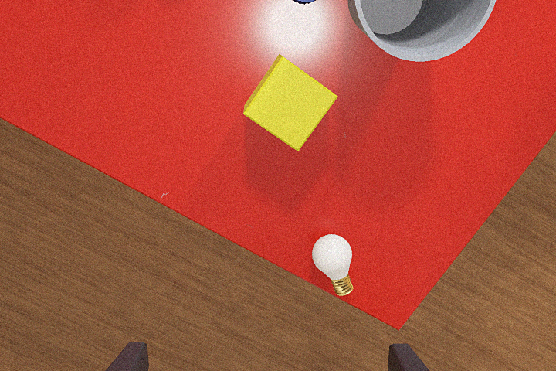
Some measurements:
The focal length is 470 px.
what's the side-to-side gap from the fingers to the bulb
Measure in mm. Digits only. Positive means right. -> +54
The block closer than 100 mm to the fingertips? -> no
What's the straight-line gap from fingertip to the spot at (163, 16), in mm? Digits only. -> 306
